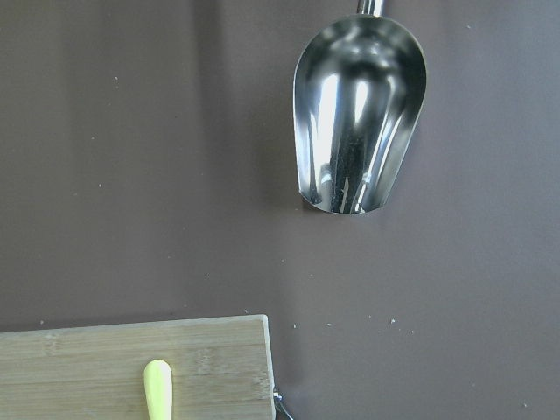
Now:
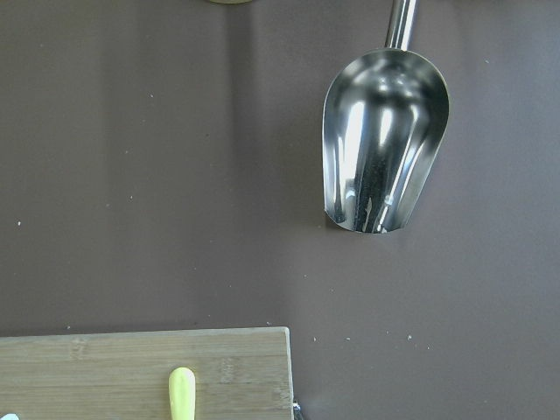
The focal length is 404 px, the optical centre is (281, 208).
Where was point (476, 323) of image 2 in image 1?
[462, 304]
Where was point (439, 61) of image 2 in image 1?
[418, 29]
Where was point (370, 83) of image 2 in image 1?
[343, 54]
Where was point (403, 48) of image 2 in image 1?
[376, 14]
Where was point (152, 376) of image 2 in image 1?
[128, 370]
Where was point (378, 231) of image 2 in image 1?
[356, 211]
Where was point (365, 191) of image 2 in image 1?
[342, 170]
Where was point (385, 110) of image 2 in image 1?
[360, 83]
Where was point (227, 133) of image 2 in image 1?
[197, 114]
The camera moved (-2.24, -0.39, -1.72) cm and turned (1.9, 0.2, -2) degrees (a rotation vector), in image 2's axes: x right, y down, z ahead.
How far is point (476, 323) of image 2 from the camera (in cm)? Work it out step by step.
Match in image 1: (462, 304)
Lens distortion: small
Without the rotation = (462, 304) rotated by (-1.9, -0.2, 2) degrees = (458, 324)
Parallax in x = 458 − 476 = -18 px
Pixels from centre = 458 − 281 = 177 px
Depth = (focal length × move right − pixels from centre × move ahead) / parallax = (404 × (-2.24) − 177 × (-1.72)) / (-18) = (-904.96 − (-304.44)) / (-18) = -600.52 / (-18) = 33.4 cm
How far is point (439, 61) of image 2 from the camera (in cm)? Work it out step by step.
Match in image 1: (418, 29)
Lens distortion: small
Without the rotation = (418, 29) rotated by (-1.9, -0.2, 2) degrees = (420, 50)
Parallax in x = 420 − 439 = -19 px
Pixels from centre = 420 − 281 = 139 px
Depth = (focal length × move right − pixels from centre × move ahead) / parallax = (404 × (-2.24) − 139 × (-1.72)) / (-19) = (-904.96 − (-239.08)) / (-19) = -665.88 / (-19) = 35.0 cm
